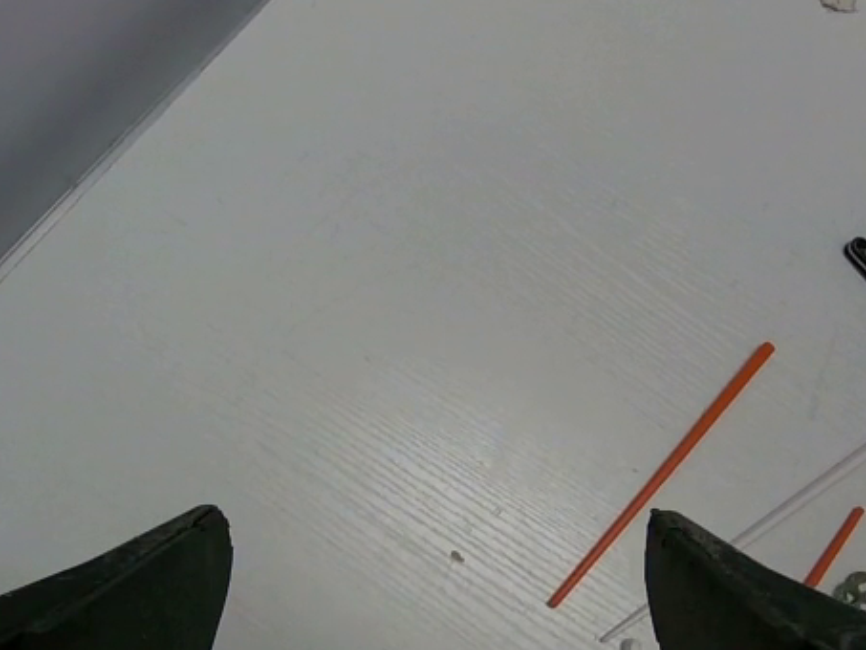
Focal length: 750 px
What lateral offset do the fingertips have to make up to be aligned with the red chopstick near (763, 354), in cm?
16.9 centimeters right.
Distance from the jaw tips to the red chopstick near (763, 354) along the approach axis, in cm?
21.4 centimeters.
